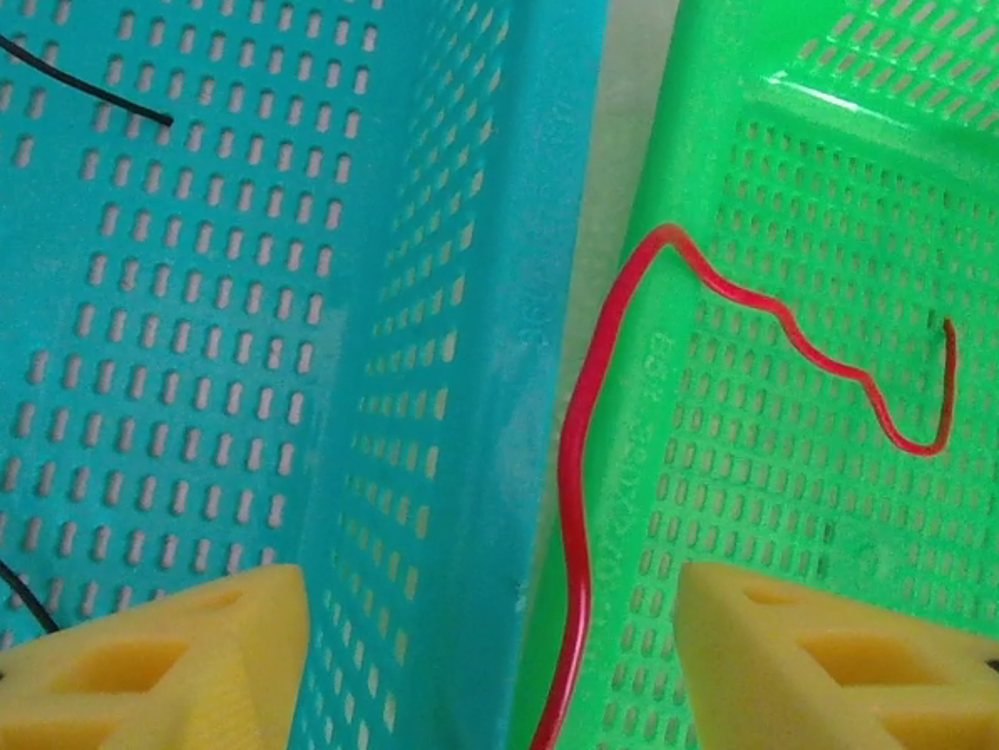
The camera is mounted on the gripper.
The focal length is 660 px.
If air were blown at the green basket at (839, 156) from the outside inward toward the photo's middle, which way would the green basket at (839, 156) be pushed, right or left? Answer: left
If I flick the green basket at (839, 156) sideways toward whichever left-or-right border of the image is farthest, does it go right or left? Answer: left
